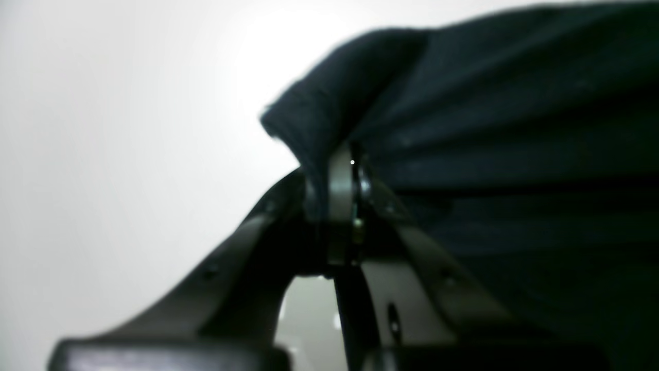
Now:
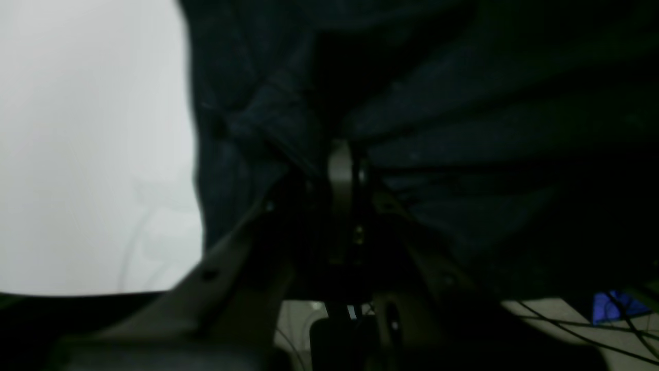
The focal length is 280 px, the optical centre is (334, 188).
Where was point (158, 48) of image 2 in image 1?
out of view
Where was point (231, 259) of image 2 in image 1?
on the gripper
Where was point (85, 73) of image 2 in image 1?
out of view
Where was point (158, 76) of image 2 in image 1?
out of view
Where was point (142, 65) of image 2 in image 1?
out of view
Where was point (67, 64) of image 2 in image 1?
out of view
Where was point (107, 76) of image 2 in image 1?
out of view
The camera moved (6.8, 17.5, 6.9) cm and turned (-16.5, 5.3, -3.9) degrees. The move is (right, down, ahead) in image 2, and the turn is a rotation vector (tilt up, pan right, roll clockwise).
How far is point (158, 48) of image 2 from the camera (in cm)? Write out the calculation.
In image 1: out of view, so can't triangulate
Depth ≈ 17.2 cm
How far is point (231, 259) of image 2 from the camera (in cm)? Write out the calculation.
In image 1: it moves with the camera, so can't triangulate
Depth ≈ 6.7 cm
